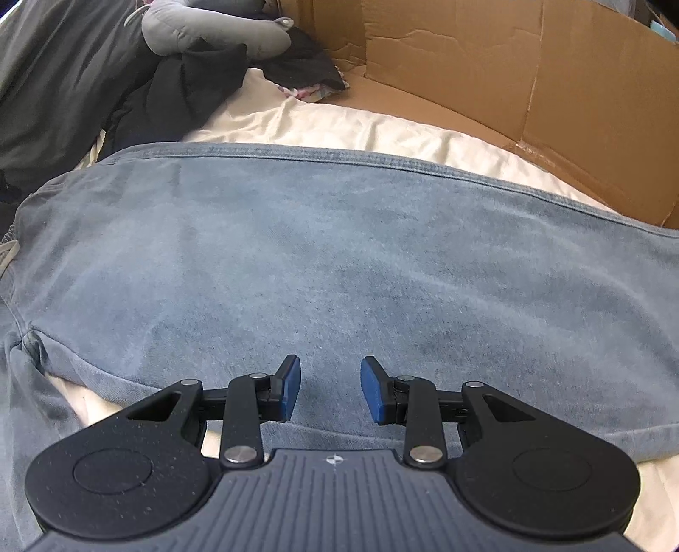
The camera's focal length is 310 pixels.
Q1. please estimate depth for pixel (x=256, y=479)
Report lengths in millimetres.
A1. 48 millimetres

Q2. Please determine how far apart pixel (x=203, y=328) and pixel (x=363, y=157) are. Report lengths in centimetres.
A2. 19.3 centimetres

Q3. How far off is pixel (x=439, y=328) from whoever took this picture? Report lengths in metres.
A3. 0.176 metres

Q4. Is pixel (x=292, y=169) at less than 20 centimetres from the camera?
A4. no

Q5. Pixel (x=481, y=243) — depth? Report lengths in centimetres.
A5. 20.6 centimetres

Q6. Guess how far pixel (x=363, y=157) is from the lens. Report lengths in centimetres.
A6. 26.3 centimetres

